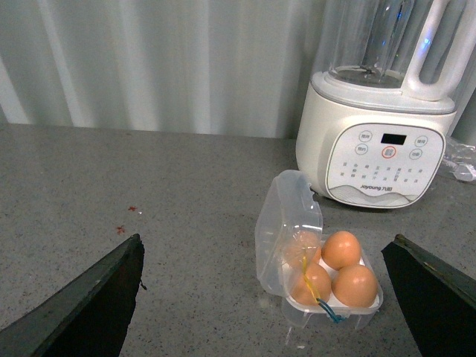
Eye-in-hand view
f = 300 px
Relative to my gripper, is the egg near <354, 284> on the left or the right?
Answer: right
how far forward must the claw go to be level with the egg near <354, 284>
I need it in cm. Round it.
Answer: 12
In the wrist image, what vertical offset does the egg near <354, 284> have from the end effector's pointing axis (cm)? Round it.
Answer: down by 16
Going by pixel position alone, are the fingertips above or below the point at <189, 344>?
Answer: above
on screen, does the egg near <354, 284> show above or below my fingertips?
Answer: below
